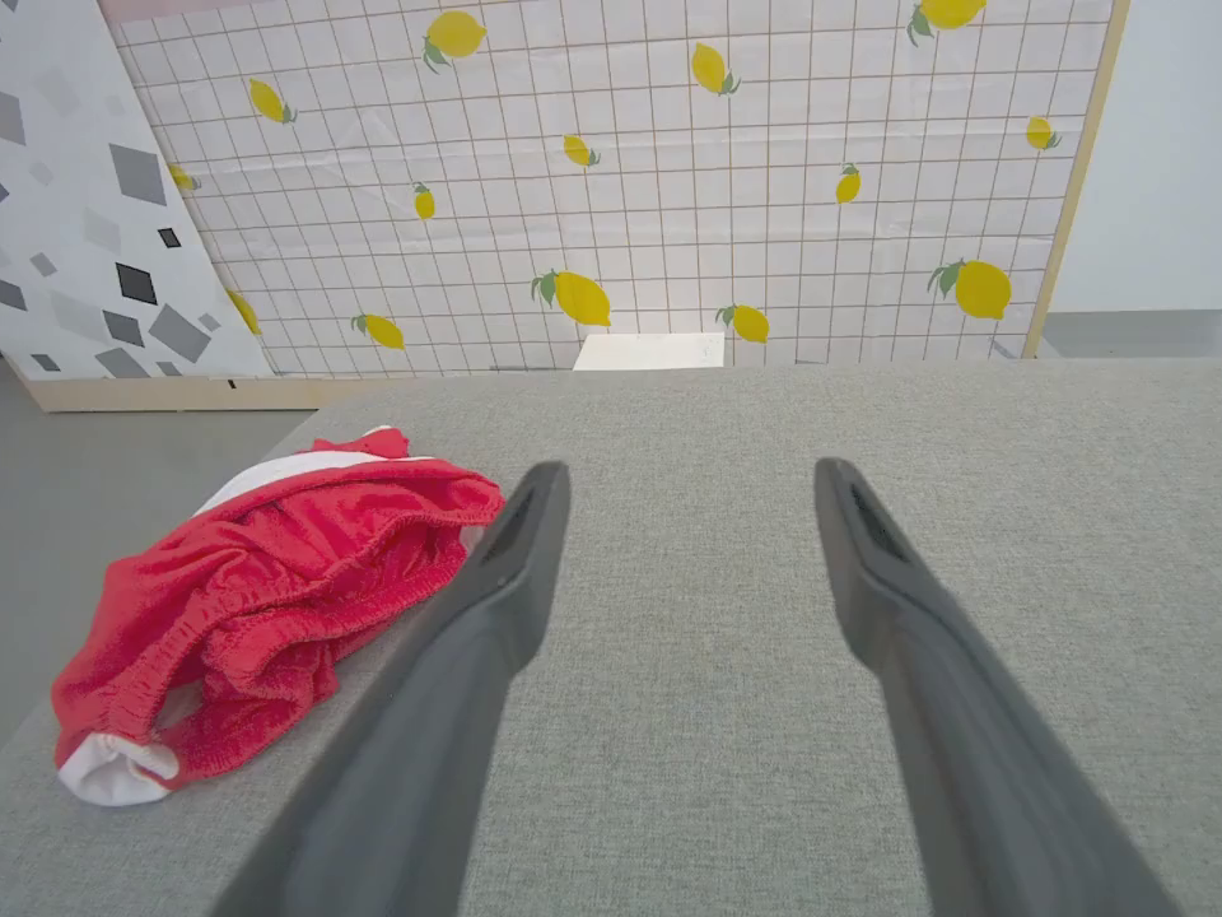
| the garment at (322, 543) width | 3.6 in |
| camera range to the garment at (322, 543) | 10.4 in |
